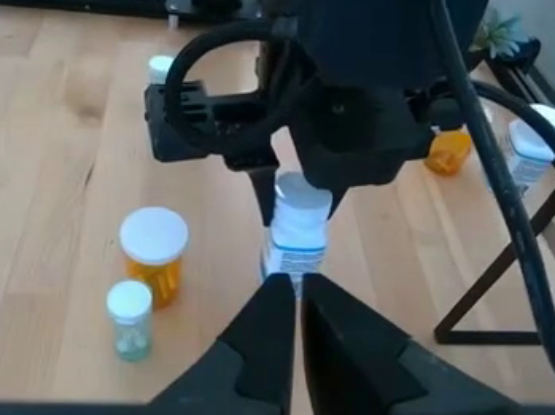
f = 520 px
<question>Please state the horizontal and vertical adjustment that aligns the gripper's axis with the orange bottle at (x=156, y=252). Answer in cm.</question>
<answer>left: 6.6 centimetres / down: 8.3 centimetres</answer>
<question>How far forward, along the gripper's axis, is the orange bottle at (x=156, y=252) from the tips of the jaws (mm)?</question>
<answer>approximately 206 millimetres</answer>
